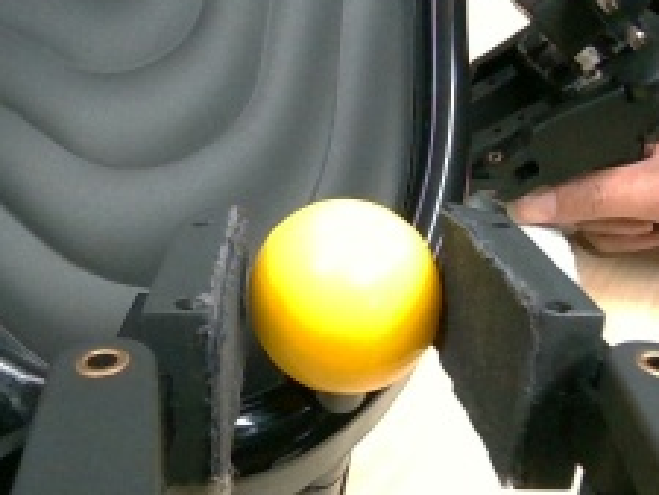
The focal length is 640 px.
> Calculate the distance from the yellow ball at <347, 294> to pixel <508, 127>.
Around 17.5 centimeters
> Is pixel <616, 30> more distant from the camera than 10 centimeters? Reply YES or NO.
YES
> I need the depth offset of pixel <508, 127> relative to the yellow ball at <347, 294>, please.
Around 15.4 centimeters
> For my depth test, please say which of pixel <581, 405> and pixel <622, 13> is the farther object.
Pixel <622, 13>
> How far off is pixel <628, 144> from whoever took this picture?
Around 23.8 centimeters
> How far is pixel <396, 232> from me, looking through this camera?
Around 9.7 centimeters
> What's the depth of pixel <358, 408> in this frame?
Around 10.2 centimeters
